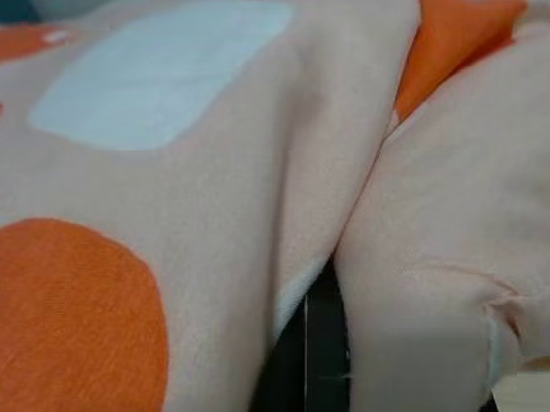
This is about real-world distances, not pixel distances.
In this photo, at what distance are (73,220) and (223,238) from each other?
2.1 centimetres

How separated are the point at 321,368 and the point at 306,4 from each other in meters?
0.085

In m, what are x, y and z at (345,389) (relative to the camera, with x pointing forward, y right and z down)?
(0.065, 0.009, 0.023)

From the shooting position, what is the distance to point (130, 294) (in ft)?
0.223

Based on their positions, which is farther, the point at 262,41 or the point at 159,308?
the point at 262,41

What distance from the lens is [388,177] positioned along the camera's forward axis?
3.57 inches

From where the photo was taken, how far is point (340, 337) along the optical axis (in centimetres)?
7.1

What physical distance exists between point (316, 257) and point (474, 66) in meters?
0.066

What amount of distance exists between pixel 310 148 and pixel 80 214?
1.53 inches

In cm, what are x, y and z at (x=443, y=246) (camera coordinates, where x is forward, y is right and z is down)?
(7.3, 2.4, 0.6)

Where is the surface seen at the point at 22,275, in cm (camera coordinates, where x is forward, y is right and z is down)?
(7.1, -3.3, 0.9)

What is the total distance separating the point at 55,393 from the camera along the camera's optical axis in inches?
2.51

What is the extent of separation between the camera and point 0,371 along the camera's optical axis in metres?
0.065

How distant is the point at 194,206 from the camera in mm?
75

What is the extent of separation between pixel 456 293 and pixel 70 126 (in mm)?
70

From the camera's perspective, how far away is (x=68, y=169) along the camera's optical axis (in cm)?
8.3

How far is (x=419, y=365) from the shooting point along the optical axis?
0.061 meters

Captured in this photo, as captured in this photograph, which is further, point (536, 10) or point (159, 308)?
point (536, 10)

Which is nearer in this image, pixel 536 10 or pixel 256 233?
pixel 256 233

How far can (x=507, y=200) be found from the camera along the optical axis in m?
0.082
